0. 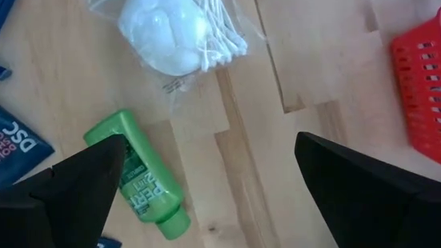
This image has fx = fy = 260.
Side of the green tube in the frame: left.
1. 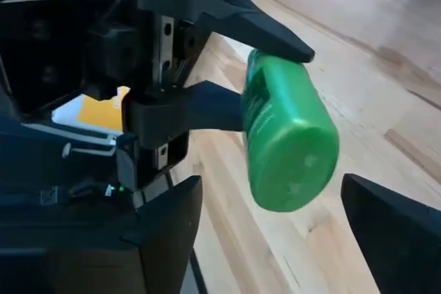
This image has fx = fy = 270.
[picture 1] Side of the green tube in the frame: right.
